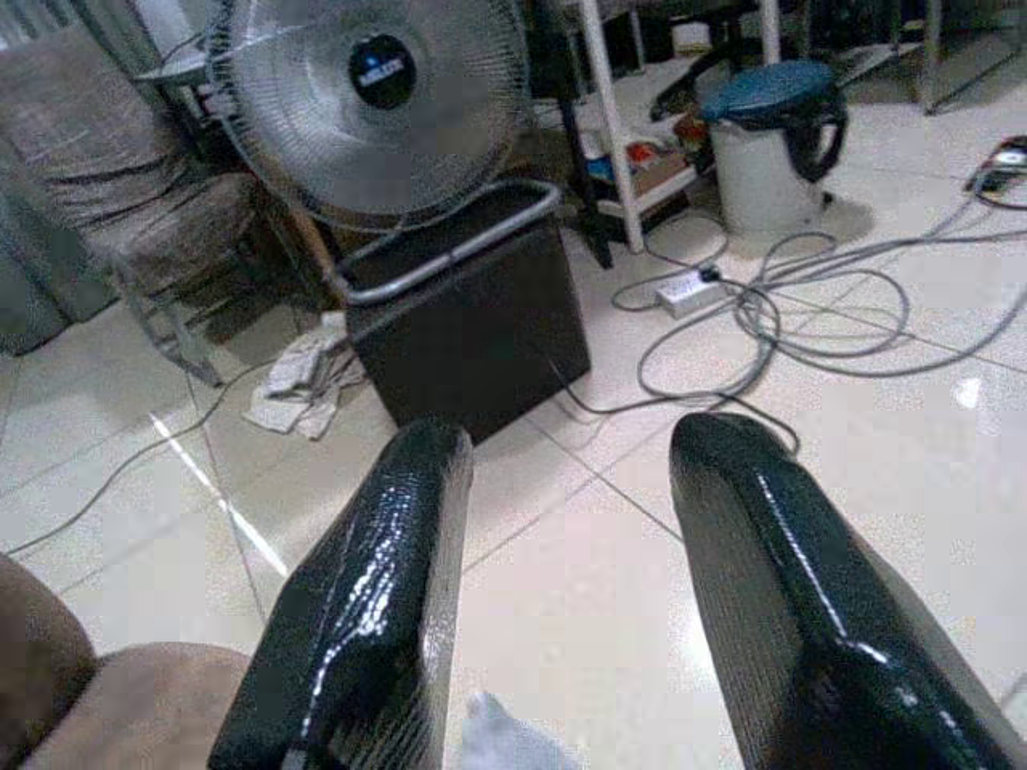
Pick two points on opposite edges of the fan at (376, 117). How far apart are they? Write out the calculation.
Real span ≈ 44.8 cm
Edge pixels: (220, 117), (527, 117)
Apparent span = 527 - 220 = 307 px
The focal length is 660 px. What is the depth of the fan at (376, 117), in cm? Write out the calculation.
Depth = focal length × real span / apparent span = 660 × 44.8 / 307 = 96.3 cm
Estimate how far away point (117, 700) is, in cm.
52.2
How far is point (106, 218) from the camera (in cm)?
162.8
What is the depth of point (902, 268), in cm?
117.6
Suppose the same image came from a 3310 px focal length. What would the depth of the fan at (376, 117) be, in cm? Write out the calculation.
Depth = focal length × real span / apparent span = 3310 × 44.8 / 307 = 483.0 cm
